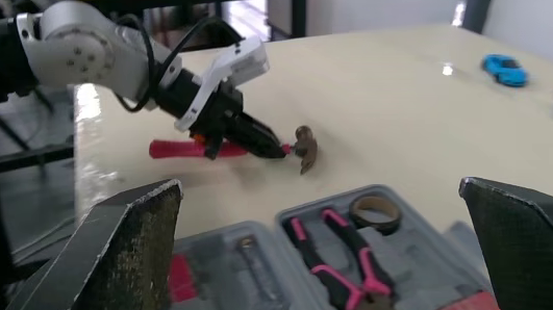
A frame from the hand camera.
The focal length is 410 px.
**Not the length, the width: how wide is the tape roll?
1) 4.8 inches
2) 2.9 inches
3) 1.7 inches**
3

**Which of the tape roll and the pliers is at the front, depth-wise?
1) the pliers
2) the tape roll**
1

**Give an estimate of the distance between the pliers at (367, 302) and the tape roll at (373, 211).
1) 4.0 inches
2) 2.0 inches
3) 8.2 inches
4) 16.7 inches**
1

